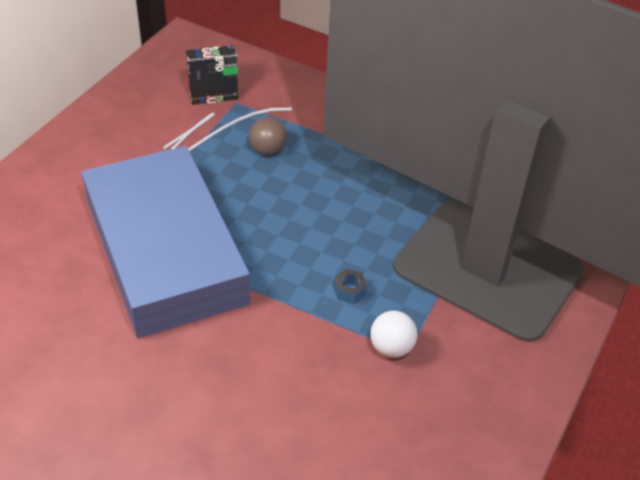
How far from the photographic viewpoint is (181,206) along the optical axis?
4.038 ft

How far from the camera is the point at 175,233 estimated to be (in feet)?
3.927

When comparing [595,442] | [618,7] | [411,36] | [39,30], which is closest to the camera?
[618,7]

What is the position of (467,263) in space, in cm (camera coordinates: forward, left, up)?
(122.8, -19.5, -3.1)

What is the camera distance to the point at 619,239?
3.573 ft

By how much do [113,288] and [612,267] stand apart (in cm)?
62.8

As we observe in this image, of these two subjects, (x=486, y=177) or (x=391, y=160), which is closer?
(x=486, y=177)

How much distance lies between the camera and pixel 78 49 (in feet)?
5.219

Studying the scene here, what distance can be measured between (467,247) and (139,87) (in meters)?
0.618

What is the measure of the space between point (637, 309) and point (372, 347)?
1497mm

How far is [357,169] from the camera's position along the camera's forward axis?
1.383m

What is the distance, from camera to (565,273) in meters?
1.242

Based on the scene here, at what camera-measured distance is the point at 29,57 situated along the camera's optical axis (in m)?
1.489

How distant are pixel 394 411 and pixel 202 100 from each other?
2.053ft

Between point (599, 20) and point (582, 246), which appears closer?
point (599, 20)

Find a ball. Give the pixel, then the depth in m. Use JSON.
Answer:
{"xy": [267, 136], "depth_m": 1.355}

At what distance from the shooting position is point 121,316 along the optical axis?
46.45 inches

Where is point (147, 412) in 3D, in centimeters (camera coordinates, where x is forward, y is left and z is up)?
(108.5, 20.1, -20.1)
